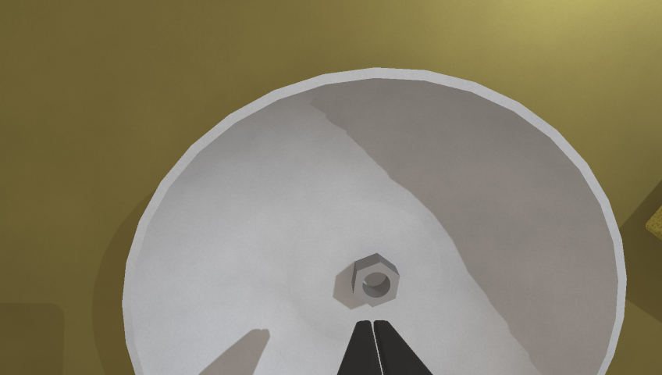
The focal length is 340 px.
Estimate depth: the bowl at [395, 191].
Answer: About 0.152 m.
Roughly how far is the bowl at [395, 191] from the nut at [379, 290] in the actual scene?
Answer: About 0.047 m.
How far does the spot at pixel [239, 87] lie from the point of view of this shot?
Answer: About 0.145 m.
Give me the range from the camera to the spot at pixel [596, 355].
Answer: About 0.130 m.
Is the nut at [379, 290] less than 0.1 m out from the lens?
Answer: No.
